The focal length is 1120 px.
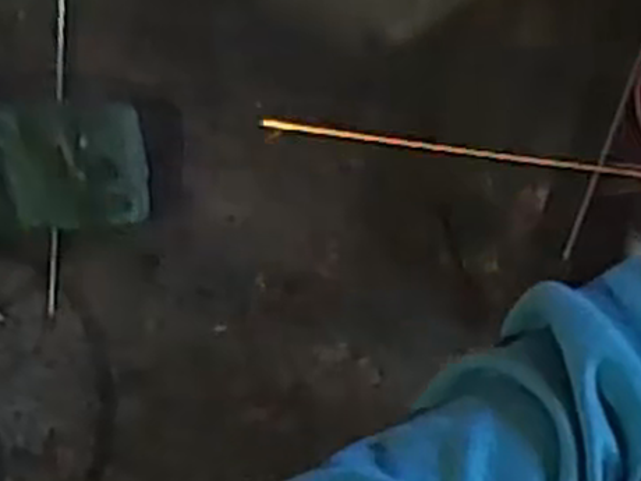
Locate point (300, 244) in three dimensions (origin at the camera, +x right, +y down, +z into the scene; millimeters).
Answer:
(-10, 2, 554)

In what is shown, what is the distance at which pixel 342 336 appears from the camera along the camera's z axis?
0.565 meters

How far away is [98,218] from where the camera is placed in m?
0.519

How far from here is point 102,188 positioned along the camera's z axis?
511mm

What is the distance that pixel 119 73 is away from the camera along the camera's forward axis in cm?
53.2

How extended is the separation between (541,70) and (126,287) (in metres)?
0.230

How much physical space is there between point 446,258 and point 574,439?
24.0cm

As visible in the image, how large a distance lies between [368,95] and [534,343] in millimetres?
220

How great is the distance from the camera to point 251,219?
0.550m

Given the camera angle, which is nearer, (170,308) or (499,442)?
(499,442)

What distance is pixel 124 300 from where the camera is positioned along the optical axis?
552 mm

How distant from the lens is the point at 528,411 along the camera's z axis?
344mm

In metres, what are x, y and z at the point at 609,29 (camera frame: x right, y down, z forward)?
(0.141, -0.103, 0.548)

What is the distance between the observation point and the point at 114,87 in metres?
0.533

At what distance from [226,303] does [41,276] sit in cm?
9.2

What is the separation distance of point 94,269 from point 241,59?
0.125m

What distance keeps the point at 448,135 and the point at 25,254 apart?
212mm

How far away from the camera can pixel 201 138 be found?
1.779ft

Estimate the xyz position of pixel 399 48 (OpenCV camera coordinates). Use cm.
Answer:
(3.8, -9.4, 54.5)

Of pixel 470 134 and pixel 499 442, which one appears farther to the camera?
pixel 470 134
